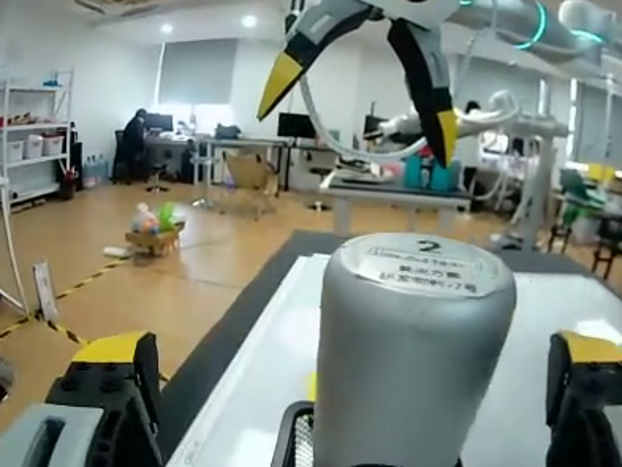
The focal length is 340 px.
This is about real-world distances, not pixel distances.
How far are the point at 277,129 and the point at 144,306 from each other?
381.2 centimetres

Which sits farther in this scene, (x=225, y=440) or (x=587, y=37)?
(x=587, y=37)

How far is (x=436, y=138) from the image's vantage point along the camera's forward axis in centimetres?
25.6

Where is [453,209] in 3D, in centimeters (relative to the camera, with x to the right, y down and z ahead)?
(65.0, -10.0, 143.7)

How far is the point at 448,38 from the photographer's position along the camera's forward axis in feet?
12.636

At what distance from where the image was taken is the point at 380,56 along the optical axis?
14.787ft

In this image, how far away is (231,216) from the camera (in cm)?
366.1

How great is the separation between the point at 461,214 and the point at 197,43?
194.38 inches

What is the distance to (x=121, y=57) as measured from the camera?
13.828 ft

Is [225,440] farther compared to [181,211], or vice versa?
[181,211]

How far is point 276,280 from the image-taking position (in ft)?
1.701

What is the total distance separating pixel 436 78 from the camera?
24.4cm

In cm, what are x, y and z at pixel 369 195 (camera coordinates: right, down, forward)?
(25.5, -16.5, 144.3)

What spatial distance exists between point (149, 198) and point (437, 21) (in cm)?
446.4

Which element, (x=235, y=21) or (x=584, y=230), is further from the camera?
(x=235, y=21)

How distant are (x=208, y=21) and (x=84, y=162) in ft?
9.064

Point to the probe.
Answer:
(412, 356)

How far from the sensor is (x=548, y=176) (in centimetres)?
182.1
